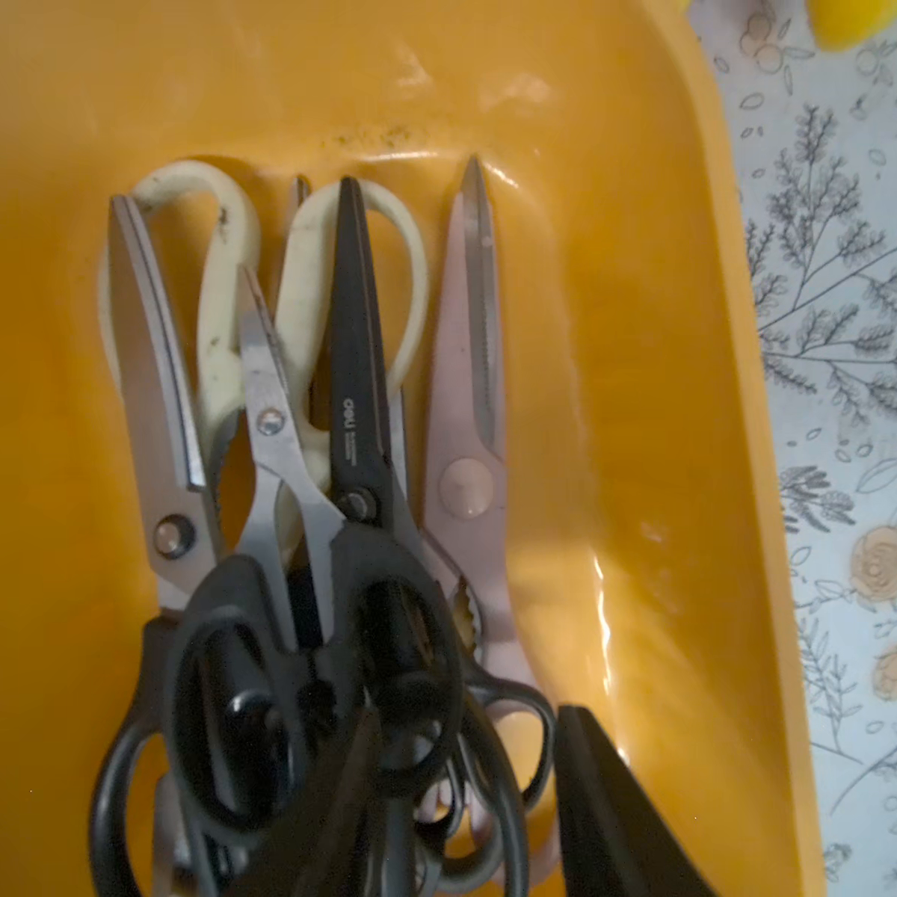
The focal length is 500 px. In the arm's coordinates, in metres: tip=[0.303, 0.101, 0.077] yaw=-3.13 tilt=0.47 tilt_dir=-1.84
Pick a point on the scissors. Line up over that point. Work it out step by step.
Scissors: pixel (353, 432)
Spot straight below the gripper: (460, 695)
Offset right in the picture ≈ -0.024 m
Offset up in the picture ≈ 0.053 m
Picture right, in the arm's axes = (cos(yaw), sin(yaw)) = (cos(-3.13), sin(-3.13)) = (-1.000, -0.012)
Picture up, in the arm's axes = (-sin(yaw), cos(yaw)) = (0.012, -1.000)
Move = offset right · picture right + offset up · picture up = -0.024 · (-1.000, -0.012) + 0.053 · (0.012, -1.000) = (0.025, -0.053) m
Target = tip + move = (0.303, 0.101) + (0.025, -0.053) = (0.328, 0.048) m
Distance to move = √(0.025² + (-0.053)²) = 0.059 m
Lined up before the move (within 0.02 m)? 0.059 ≥ 0.02, so no
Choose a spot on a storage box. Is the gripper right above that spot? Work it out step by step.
Storage box: pixel (649, 389)
Spot straight below the gripper: (460, 695)
Offset right in the picture ≈ 0.048 m
Offset up in the picture ≈ 0.064 m
Picture right, in the arm's axes = (cos(yaw), sin(yaw)) = (cos(-3.13), sin(-3.13)) = (-1.000, -0.012)
Picture up, in the arm's axes = (-sin(yaw), cos(yaw)) = (0.012, -1.000)
Move = offset right · picture right + offset up · picture up = 0.048 · (-1.000, -0.012) + 0.064 · (0.012, -1.000) = (-0.047, -0.065) m
Target = tip + move = (0.303, 0.101) + (-0.047, -0.065) = (0.256, 0.036) m
Distance to move = √((-0.047)² + (-0.065)²) = 0.080 m
Lined up (within 0.02 m)? 0.080 ≥ 0.02, so no
